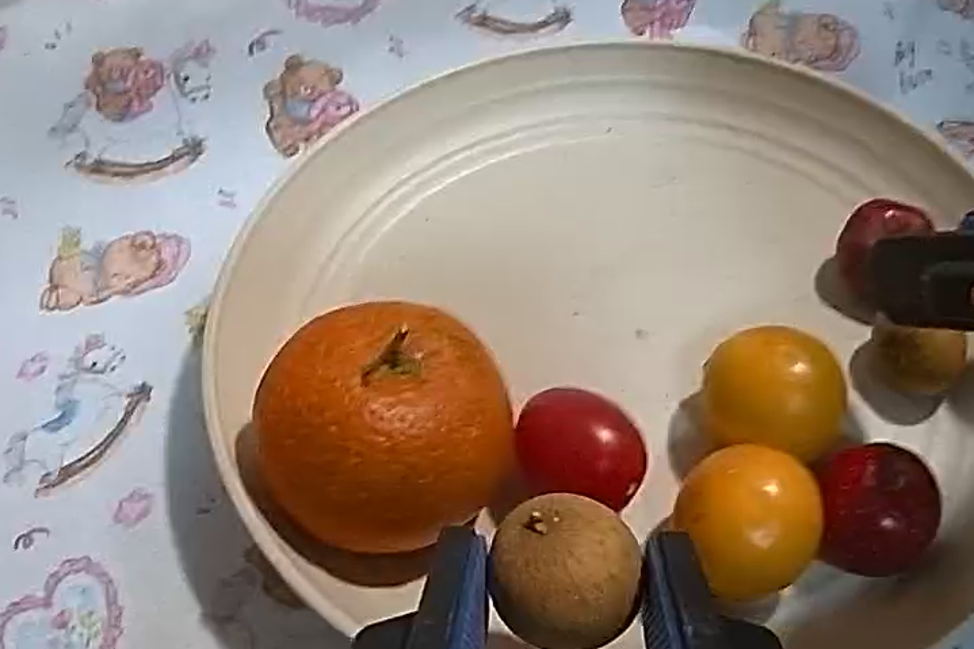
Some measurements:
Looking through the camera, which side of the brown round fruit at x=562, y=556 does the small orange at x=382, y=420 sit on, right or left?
left

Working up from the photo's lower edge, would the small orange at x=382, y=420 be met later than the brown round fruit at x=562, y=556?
yes

